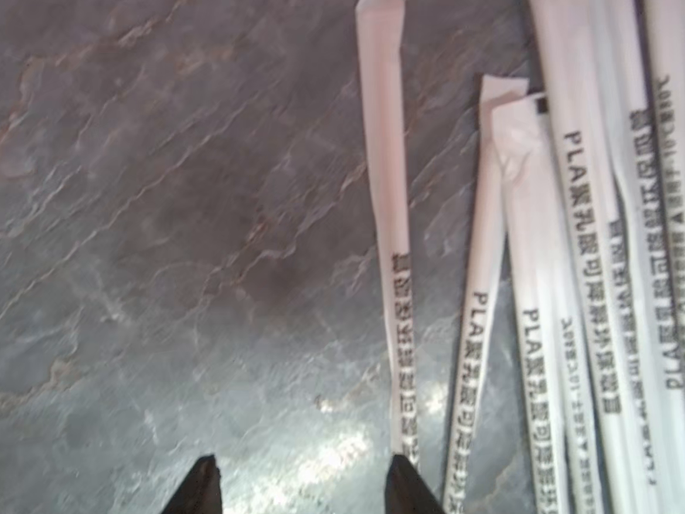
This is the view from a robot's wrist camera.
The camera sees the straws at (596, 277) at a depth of 14.8 centimeters.
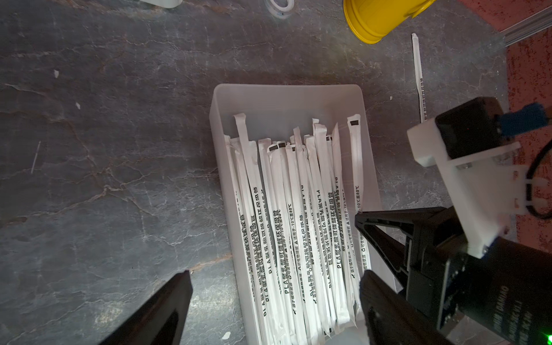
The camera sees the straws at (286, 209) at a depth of 23.4 centimeters.
